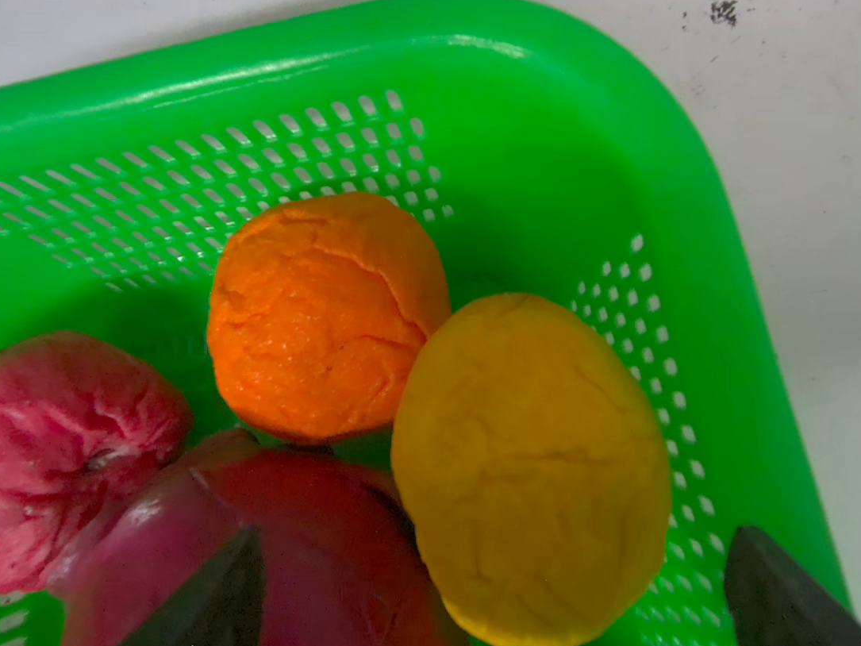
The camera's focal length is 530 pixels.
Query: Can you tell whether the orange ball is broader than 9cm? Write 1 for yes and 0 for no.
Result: 0
